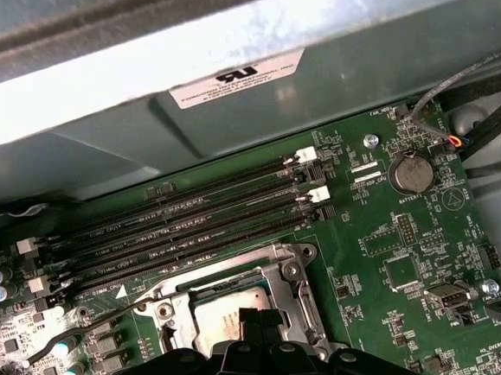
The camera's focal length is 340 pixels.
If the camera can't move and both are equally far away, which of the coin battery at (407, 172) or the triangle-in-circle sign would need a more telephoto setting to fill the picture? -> the triangle-in-circle sign
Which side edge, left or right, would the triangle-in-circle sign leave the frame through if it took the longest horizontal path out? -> left
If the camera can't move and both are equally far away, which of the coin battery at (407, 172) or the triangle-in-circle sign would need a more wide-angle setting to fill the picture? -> the coin battery
